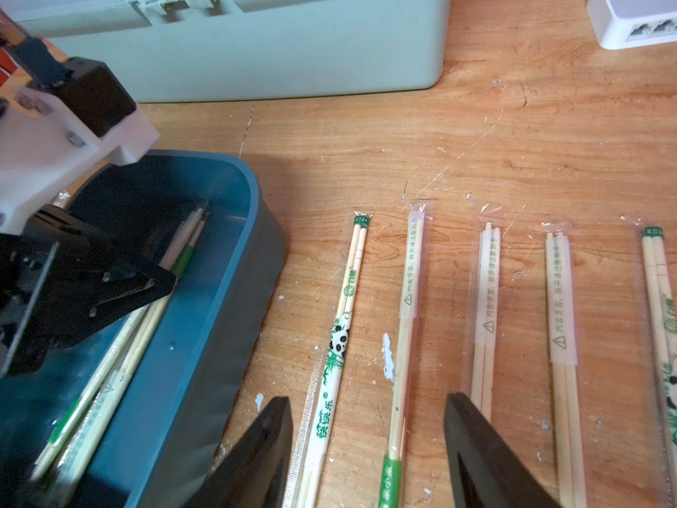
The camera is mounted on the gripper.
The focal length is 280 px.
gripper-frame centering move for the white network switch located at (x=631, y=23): Right 21.3 cm, then up 13.7 cm.
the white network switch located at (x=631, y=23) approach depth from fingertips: 22.2 cm.
